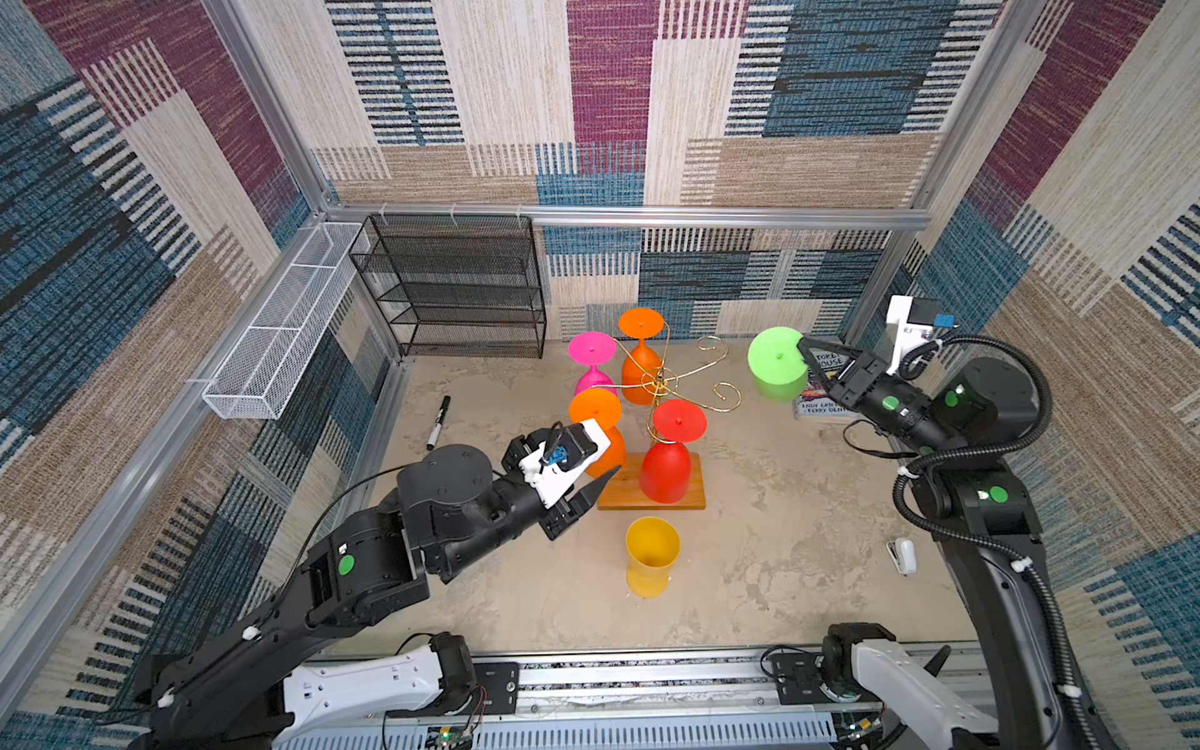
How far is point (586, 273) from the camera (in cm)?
111.5
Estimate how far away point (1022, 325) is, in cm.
75.3
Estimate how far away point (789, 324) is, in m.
1.247
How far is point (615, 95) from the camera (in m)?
0.812
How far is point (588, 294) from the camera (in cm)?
116.6
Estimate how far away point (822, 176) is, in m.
0.941
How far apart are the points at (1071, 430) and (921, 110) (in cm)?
59.1
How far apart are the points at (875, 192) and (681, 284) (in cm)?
43.4
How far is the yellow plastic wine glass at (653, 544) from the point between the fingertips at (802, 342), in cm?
41.1
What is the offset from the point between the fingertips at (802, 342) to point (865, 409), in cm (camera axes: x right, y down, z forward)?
4.6, 8.2, -5.9
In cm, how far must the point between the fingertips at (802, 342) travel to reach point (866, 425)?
12.4
